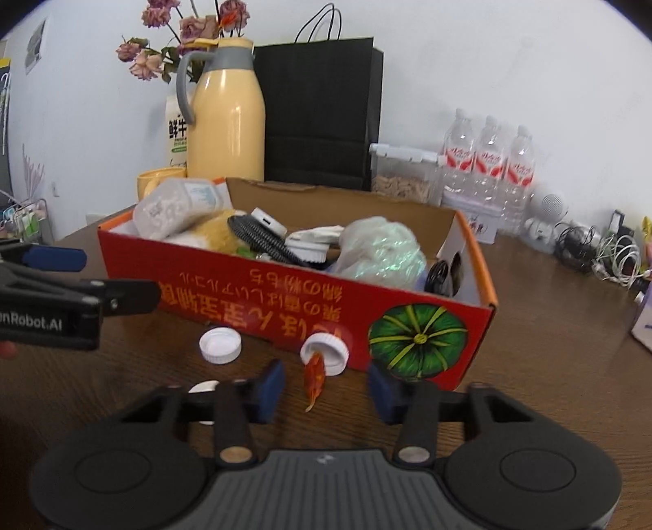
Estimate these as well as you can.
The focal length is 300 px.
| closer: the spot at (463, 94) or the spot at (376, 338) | The spot at (376, 338). |
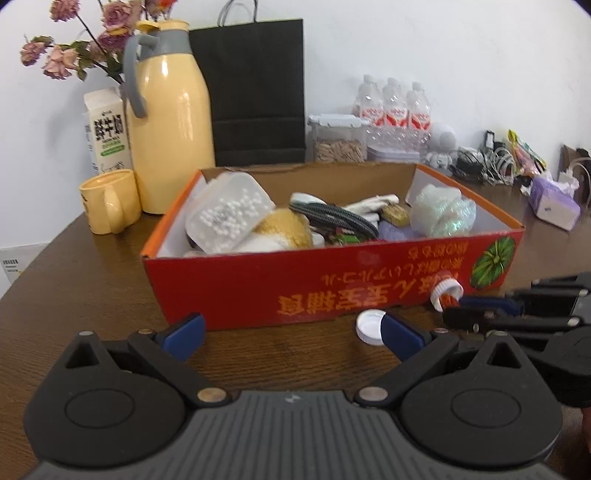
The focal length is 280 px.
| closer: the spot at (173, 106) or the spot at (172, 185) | The spot at (173, 106). |
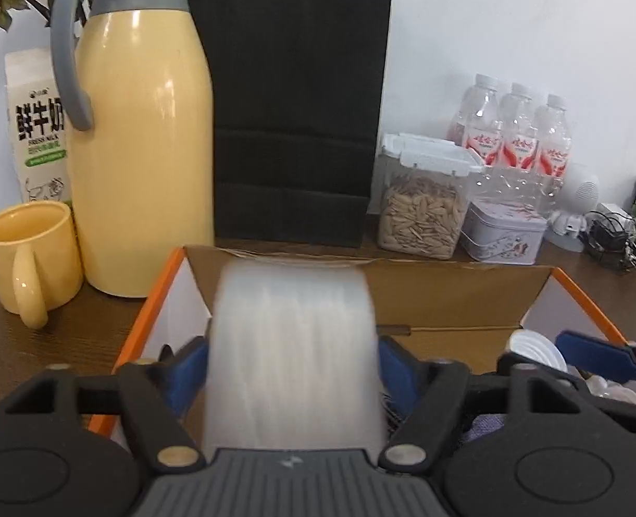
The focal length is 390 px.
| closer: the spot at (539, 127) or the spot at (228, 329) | The spot at (228, 329). |
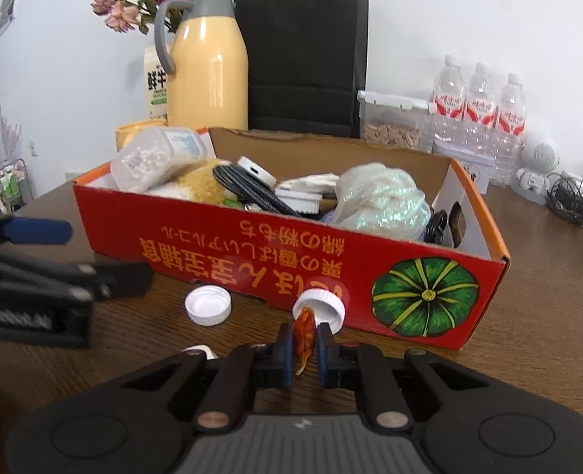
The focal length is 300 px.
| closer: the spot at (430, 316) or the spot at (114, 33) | The spot at (430, 316). |
